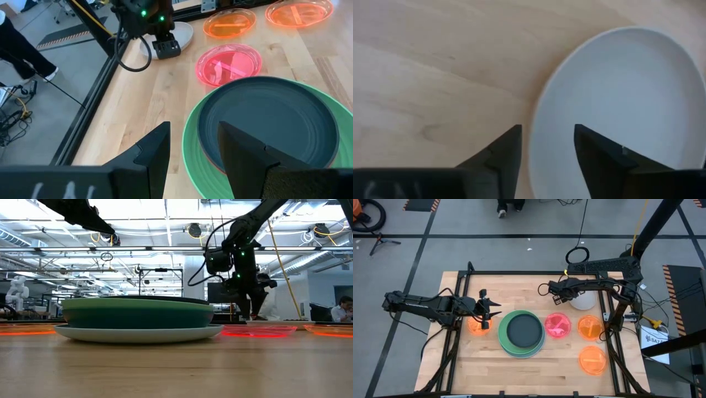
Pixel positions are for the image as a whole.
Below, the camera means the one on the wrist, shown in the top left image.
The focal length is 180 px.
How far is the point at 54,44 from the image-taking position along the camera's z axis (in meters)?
3.34

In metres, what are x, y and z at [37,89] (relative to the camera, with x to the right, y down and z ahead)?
(-2.023, -0.172, 2.551)

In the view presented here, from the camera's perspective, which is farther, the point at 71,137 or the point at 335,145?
the point at 71,137

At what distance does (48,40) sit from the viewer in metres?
3.58

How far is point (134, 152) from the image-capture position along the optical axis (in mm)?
69

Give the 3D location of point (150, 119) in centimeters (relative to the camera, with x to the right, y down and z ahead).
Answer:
(-6.5, 4.3, 42.7)

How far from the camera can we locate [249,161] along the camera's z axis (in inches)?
2.65

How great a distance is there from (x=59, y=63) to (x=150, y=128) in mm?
3064

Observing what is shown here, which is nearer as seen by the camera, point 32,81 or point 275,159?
point 275,159

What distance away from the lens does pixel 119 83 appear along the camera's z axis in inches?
21.64

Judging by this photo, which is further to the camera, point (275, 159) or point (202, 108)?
point (202, 108)

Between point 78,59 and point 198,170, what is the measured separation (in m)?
2.94

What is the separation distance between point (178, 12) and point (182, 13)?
2.1 centimetres

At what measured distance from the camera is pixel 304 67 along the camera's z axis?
1.291 feet

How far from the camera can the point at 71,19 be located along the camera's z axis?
3.97 metres

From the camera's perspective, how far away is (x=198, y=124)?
0.32m

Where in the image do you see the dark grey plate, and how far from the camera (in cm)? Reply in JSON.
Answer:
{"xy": [270, 124], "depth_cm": 30.0}

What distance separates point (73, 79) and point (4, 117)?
101.8 centimetres
